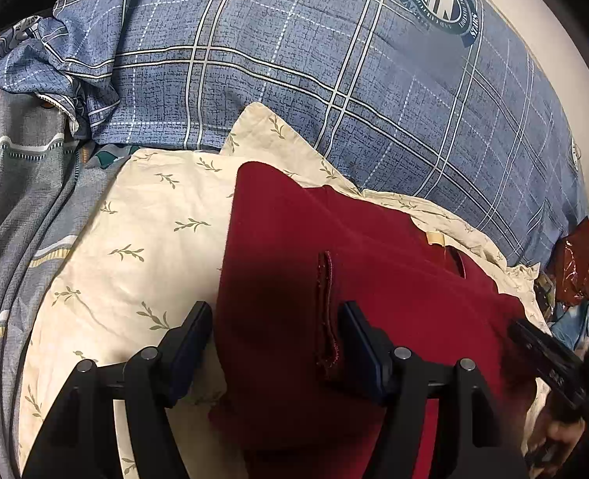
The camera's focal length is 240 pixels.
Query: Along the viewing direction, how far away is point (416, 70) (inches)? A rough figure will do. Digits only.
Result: 8
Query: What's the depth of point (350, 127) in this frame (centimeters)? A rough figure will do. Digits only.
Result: 23
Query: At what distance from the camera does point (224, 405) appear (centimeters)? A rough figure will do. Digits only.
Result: 9
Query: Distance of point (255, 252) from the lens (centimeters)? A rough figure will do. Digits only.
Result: 11
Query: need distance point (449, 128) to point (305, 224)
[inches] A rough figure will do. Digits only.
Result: 10
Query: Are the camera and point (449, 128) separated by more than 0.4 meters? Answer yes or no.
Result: no
